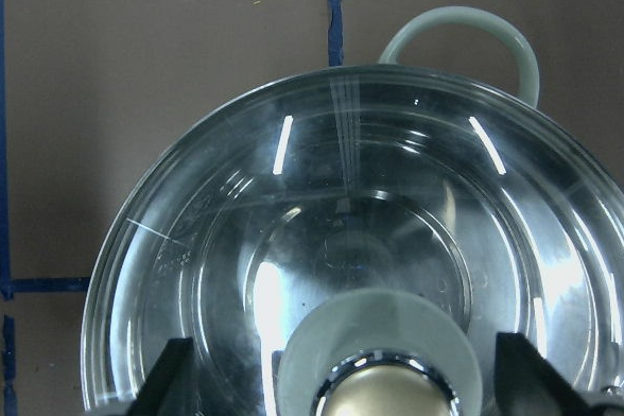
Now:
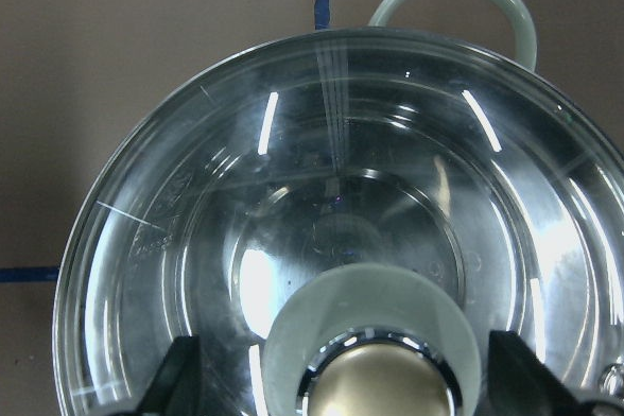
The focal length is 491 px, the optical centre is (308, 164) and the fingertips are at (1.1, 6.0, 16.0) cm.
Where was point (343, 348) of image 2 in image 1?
[354, 369]
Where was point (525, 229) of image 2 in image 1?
[530, 251]
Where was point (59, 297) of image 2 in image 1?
[88, 312]
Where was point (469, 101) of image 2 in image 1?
[476, 132]
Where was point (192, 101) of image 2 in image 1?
[215, 130]
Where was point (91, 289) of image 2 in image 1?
[117, 305]
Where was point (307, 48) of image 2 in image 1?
[322, 82]
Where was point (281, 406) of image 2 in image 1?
out of view
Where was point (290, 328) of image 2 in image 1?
[303, 347]
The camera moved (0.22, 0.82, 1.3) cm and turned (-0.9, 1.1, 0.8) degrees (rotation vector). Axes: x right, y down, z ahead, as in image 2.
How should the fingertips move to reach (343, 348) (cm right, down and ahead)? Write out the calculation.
Match in image 1: (354, 369)
Lens distortion: small
Without the rotation = (354, 369) rotated by (0.9, -1.1, -0.8) degrees = (347, 359)
Parallax in y = 359 - 348 = 11 px
Pixels from centre = 359 - 164 = 195 px
Depth = (focal length × move down - pixels from centre × move ahead) / parallax = (491 × 0.82 - 195 × 1.3) / 11 = (402.62 - 253.5) / 11 = 149.12 / 11 = 13.6 cm
Right of the camera = (x - centre x) × depth / focal length = (343 - 308) × 13.6 / 491 = 1.0 cm
Down from the camera = (y - centre y) × depth / focal length = (348 - 164) × 13.6 / 491 = 5.1 cm
From the fingertips = (right, down, depth) - fingertips = (1.0, 5.1, 13.6) - (1.1, 6.0, 16.0) = (-0.1, -0.9, -2.4) cm
Between the fingers? maybe
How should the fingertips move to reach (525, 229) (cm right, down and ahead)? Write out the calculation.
Match in image 1: (530, 251)
Lens distortion: small, but the shift is too small to rely on once the turn is undone
Estimated depth ≈ 23.1 cm
Right of the camera = (x - centre x) × depth / focal length = (525 - 308) × 23.1 / 491 = 10.2 cm
Down from the camera = (y - centre y) × depth / focal length = (229 - 164) × 23.1 / 491 = 3.1 cm
From the fingertips = (right, down, depth) - fingertips = (10.2, 3.1, 23.1) - (1.1, 6.0, 16.0) = (9.1, -2.9, 7.1) cm
Between the fingers? no
